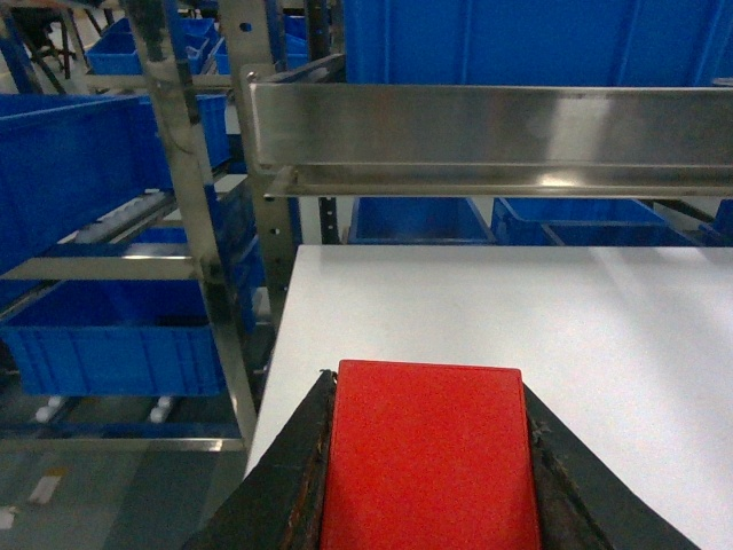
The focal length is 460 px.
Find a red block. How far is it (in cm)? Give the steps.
Position in the image: (426, 460)
Opposite edges: (330, 454), (529, 454)
Span in pixels = 529 − 330 = 199 px
Real span ≈ 3.4 cm
Depth = focal length × real span / span in pixels = 460 × 3.4 / 199 = 7.9 cm
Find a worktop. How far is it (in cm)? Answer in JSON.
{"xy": [596, 322], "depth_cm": 43.1}
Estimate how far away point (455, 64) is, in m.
0.40
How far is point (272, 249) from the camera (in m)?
0.65
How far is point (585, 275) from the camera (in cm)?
48.8
